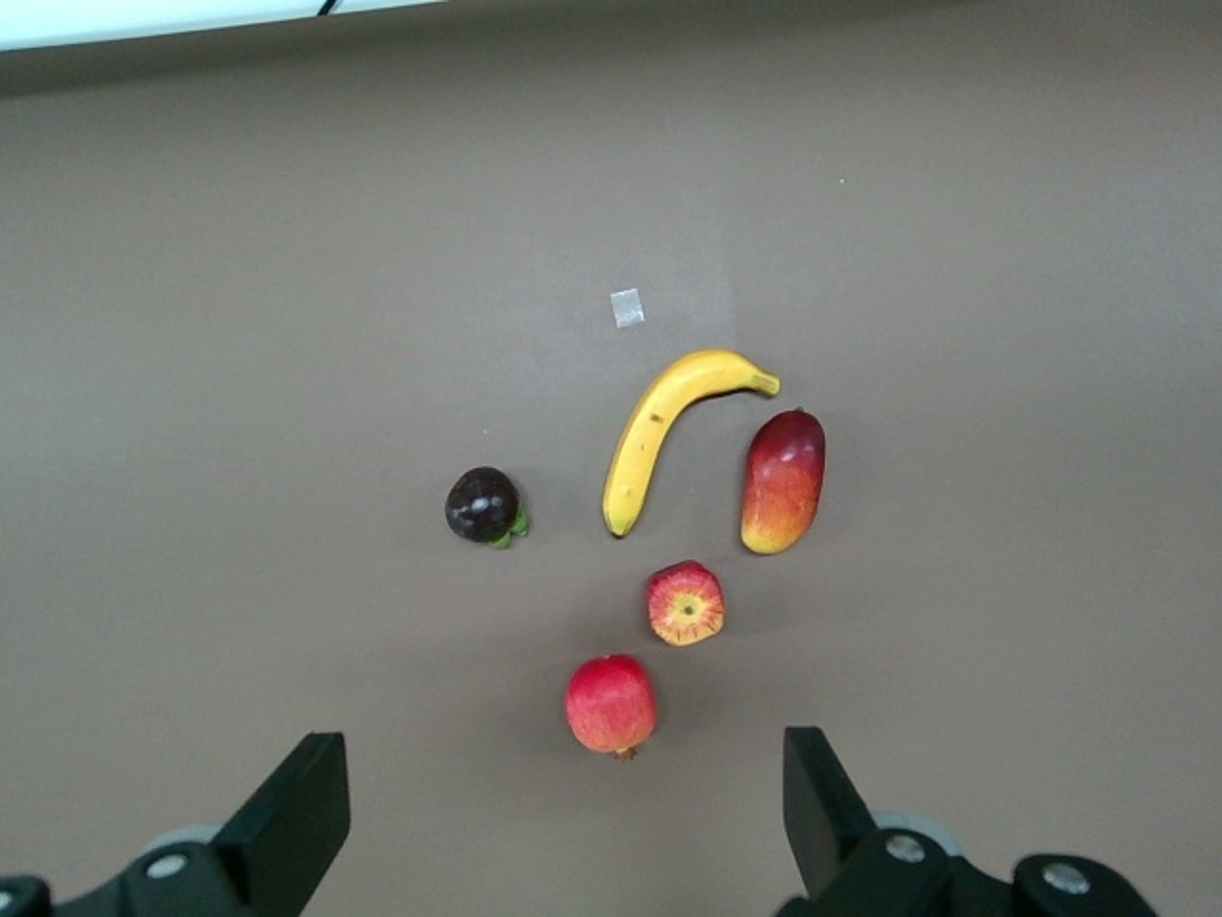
Grasp planning: width of the pomegranate @ (608, 705)? Round it.
=> Approximately 7 cm.
Find the real distance, not the image one, between the banana @ (701, 373) and the pomegranate @ (608, 705). Round it.
=> Just about 28 cm.
